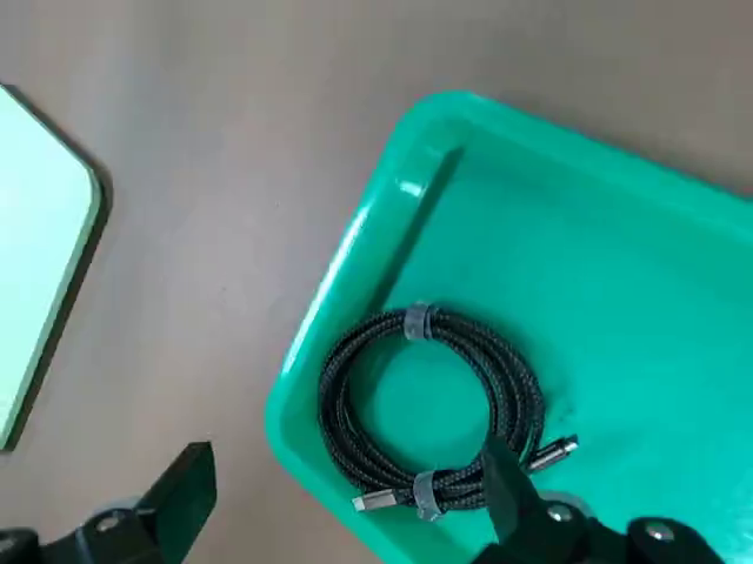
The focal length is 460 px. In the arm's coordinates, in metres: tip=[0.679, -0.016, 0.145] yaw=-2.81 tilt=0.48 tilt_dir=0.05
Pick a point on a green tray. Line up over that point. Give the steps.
Green tray: pixel (605, 259)
Going straight down, the gripper lands at: (466, 373)
Gap right in the image ≈ 0.078 m
Gap up in the image ≈ 0.067 m
Image right, in the arm's axes = (cos(yaw), sin(yaw)) = (cos(-2.81), sin(-2.81)) = (-0.946, -0.326)
Image up, in the arm's axes = (-sin(yaw), cos(yaw)) = (0.326, -0.946)
Move = gap right * image right + gap up * image up = 0.078 * (-0.946, -0.326) + 0.067 * (0.326, -0.946) = (-0.052, -0.089) m
Target = tip + move = (0.679, -0.016) + (-0.052, -0.089) = (0.627, -0.105) m
Length of the move = sqrt((-0.052)^2 + (-0.089)^2) = 0.103 m
Lined up before the move (within 0.02 m)? 0.103 >= 0.02, so no
